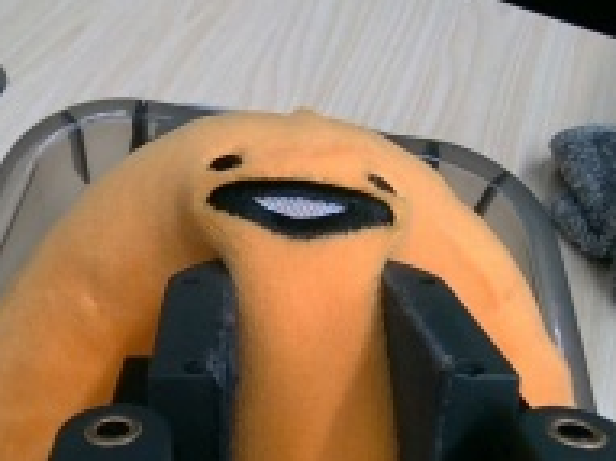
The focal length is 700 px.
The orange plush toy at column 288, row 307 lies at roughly 3.7 inches from the camera.
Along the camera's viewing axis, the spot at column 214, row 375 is 2.9 inches out.
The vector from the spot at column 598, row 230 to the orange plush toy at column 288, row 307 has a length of 12.3 inches.
